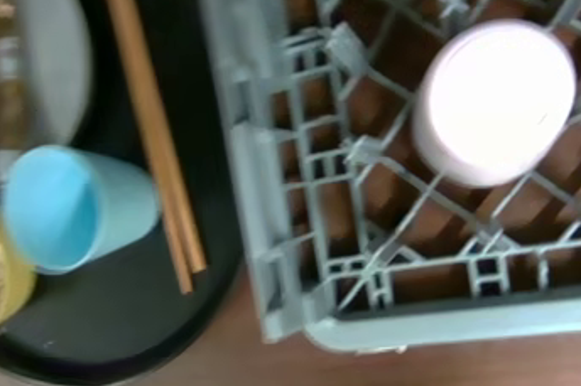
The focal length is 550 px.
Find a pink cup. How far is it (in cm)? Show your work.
Pixel: (497, 96)
Edges: (434, 57), (551, 144)
Size in pixels = sqrt((551 - 434)^2 + (144 - 57)^2) = 146 px
Real size ≈ 5.9 cm
Distance from the camera = focal length * real size / size in pixels = 550 * 5.9 / 146 = 22.2 cm
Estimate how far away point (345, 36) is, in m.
0.26
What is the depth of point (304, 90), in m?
0.35
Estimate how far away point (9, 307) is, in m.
0.43
